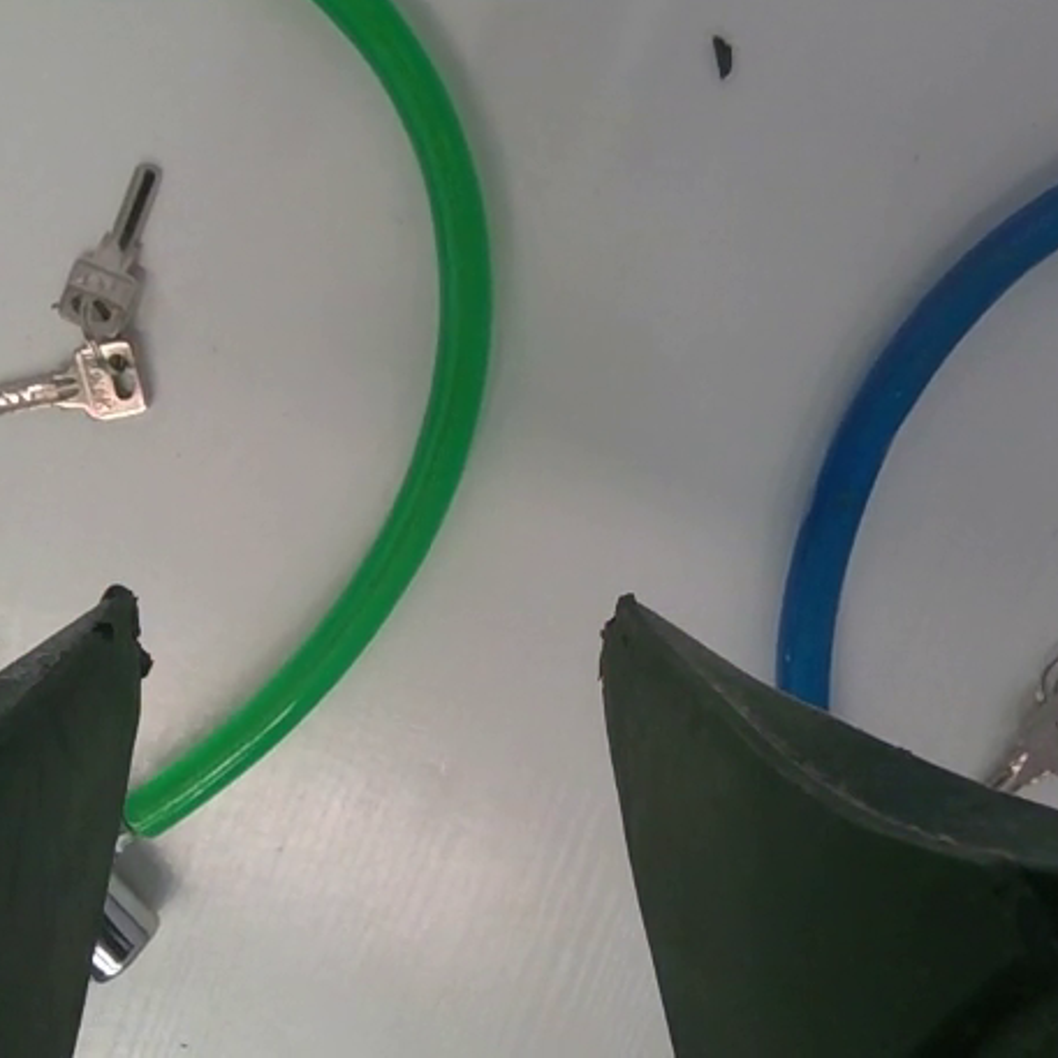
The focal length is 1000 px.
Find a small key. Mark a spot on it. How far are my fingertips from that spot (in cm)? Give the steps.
Where the fingertips would meet: pixel (372, 616), depth ≈ 14.9 cm
Small key: pixel (105, 276), depth ≈ 24.1 cm
Ahead = object depth - fingertip depth = 24.1 - 14.9 = 9.2 cm
Right of the fingertips ≈ -6.6 cm
Down from the fingertips ≈ -7.2 cm
Straight-line distance = √(ahead² + right² + down²) = √(9.2² + (-6.6)² + (-7.2)²) = 13.4 cm
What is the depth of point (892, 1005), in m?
0.07
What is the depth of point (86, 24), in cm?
23.6
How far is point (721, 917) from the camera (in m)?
0.10
